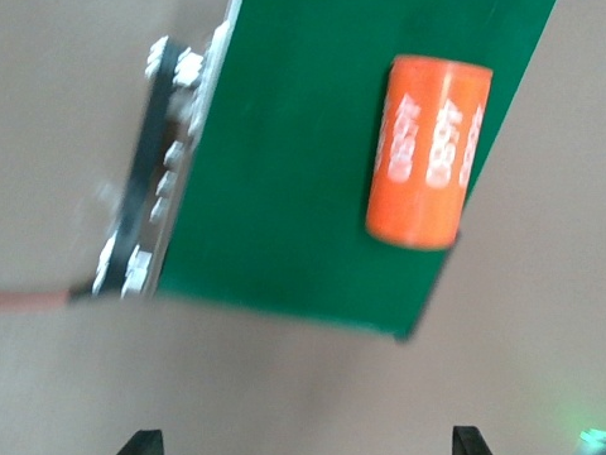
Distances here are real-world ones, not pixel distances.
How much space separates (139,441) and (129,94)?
0.662 ft

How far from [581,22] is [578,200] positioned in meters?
0.133

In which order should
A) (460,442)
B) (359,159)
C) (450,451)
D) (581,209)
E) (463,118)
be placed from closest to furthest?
1. (460,442)
2. (463,118)
3. (359,159)
4. (581,209)
5. (450,451)

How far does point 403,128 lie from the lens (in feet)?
0.767

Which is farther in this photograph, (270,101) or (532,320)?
(532,320)

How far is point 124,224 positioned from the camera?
0.811 ft

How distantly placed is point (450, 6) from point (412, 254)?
12.8cm

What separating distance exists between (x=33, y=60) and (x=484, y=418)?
1.441ft

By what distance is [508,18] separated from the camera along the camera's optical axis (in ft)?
0.791

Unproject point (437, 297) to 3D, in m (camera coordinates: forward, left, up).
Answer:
(0.377, -0.106, -0.055)

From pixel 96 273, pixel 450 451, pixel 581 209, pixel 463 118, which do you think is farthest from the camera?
pixel 450 451

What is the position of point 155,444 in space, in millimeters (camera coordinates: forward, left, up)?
(146, 44, -65)

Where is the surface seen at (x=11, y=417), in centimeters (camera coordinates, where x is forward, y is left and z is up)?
(32.8, 19.0, -12.5)

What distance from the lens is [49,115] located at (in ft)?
0.910

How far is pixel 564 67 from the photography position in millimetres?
337

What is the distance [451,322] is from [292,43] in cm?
26.1

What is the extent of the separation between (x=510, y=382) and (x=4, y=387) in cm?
39.8

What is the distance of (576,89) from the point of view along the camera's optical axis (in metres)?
0.345

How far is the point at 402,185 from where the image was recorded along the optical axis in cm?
24.0

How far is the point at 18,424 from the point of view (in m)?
0.330

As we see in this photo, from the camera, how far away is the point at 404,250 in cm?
27.3

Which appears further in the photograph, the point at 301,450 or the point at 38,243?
the point at 301,450

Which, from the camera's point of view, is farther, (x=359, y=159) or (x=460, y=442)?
(x=359, y=159)
